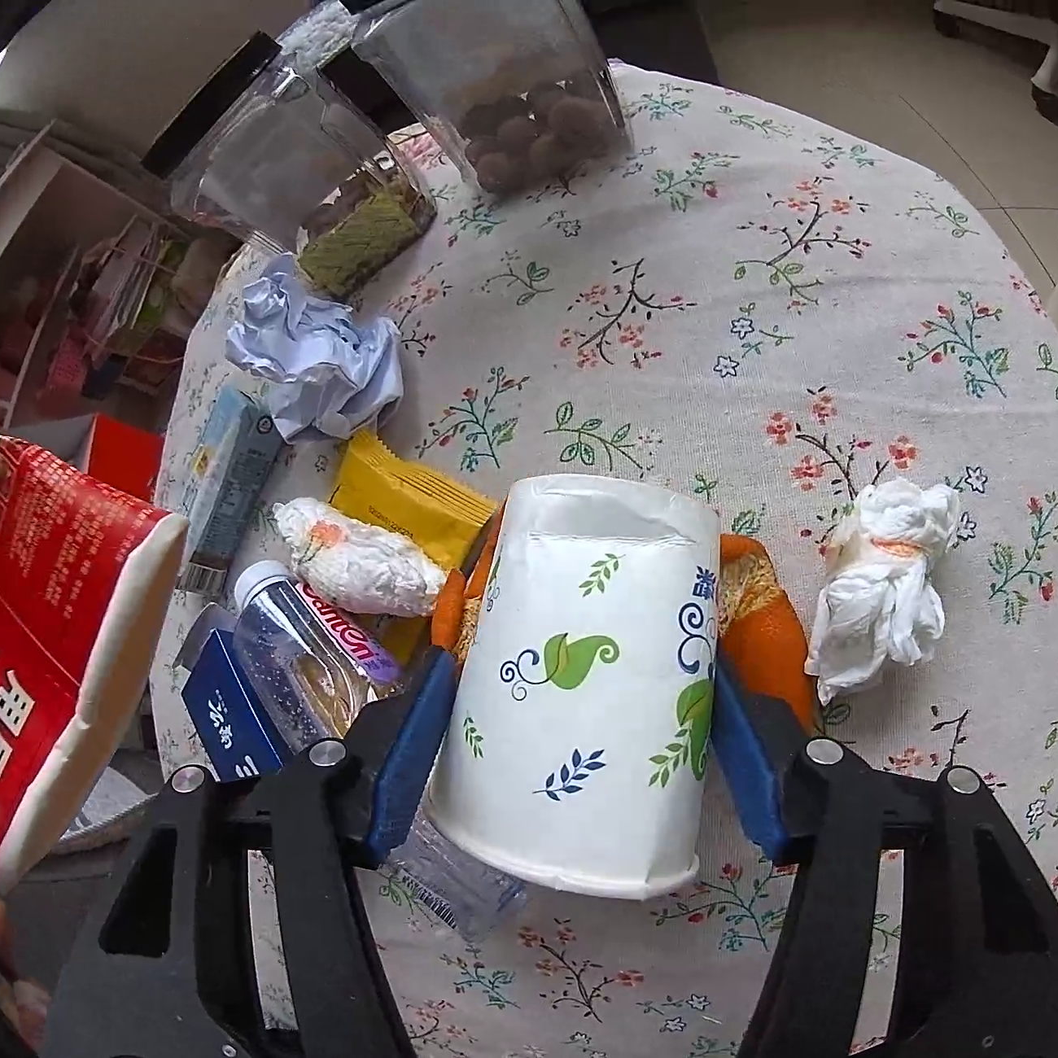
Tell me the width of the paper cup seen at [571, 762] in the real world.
0.053 metres
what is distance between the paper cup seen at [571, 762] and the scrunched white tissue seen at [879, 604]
0.082 metres
